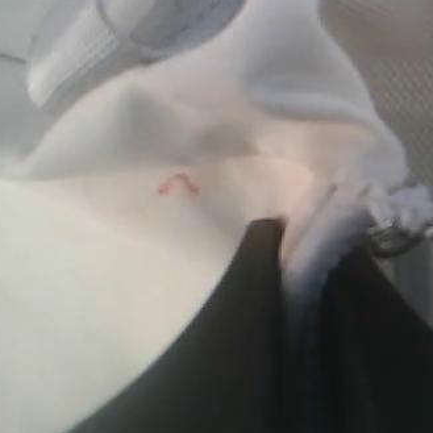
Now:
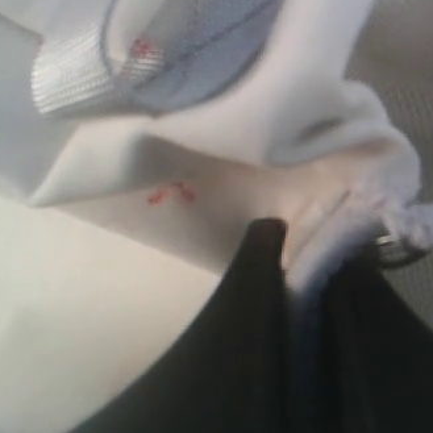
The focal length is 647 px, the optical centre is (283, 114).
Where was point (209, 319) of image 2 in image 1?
on the gripper
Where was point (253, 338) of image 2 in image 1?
on the gripper
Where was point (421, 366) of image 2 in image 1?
on the gripper
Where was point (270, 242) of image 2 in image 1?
on the gripper
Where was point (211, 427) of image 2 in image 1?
on the gripper
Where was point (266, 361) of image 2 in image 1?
on the gripper
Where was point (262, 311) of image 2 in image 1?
on the gripper
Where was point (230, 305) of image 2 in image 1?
on the gripper
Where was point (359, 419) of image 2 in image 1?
on the gripper
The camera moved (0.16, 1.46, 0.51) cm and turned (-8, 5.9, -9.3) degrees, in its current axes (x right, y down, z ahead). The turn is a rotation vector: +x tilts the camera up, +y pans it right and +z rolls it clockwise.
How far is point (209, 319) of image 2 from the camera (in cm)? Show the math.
In image 1: it moves with the camera, so can't triangulate
Estimated depth: about 8.6 cm
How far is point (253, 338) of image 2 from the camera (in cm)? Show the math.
In image 1: it moves with the camera, so can't triangulate
Estimated depth: about 8.0 cm
